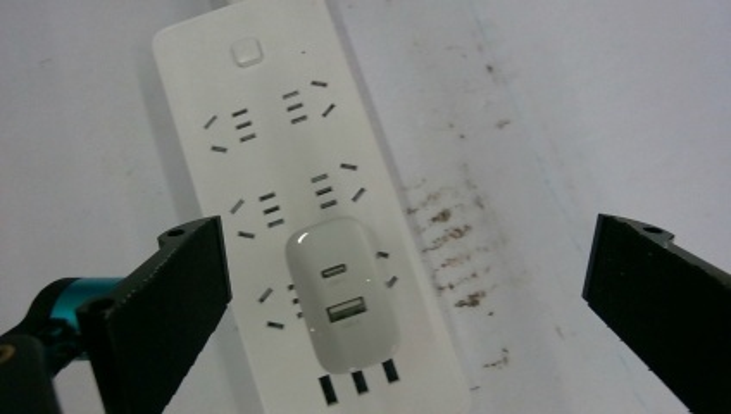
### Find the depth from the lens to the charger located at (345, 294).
Around 16.5 centimetres.

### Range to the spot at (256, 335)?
I'd say 16.3 centimetres.

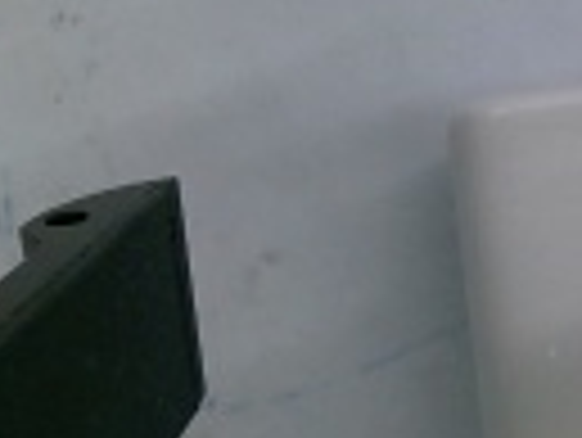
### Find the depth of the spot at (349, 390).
Around 13.5 centimetres.

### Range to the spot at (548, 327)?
I'd say 12.5 centimetres.

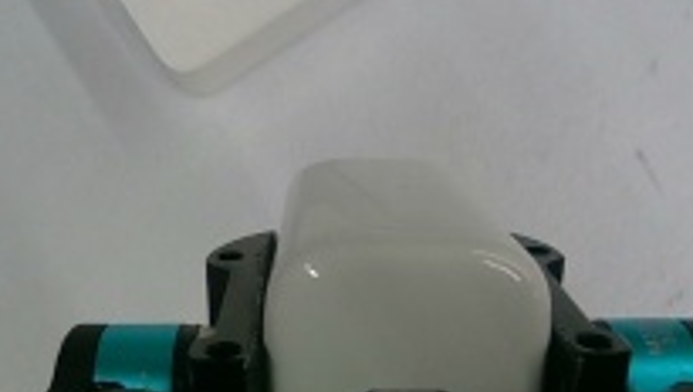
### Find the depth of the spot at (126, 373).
Around 8.3 centimetres.

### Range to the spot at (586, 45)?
I'd say 23.1 centimetres.

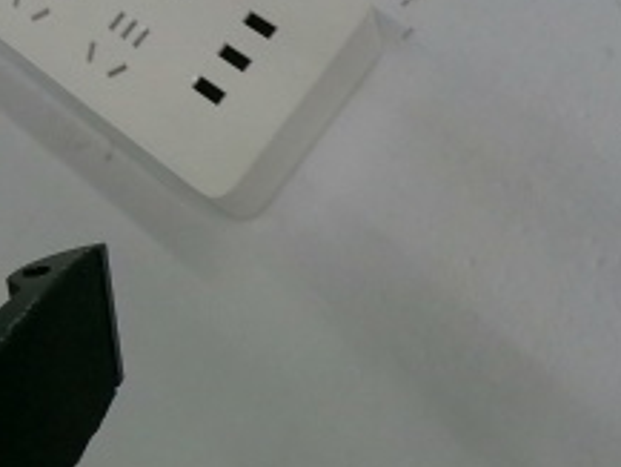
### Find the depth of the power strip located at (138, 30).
Around 21.9 centimetres.

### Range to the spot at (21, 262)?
I'd say 24.3 centimetres.

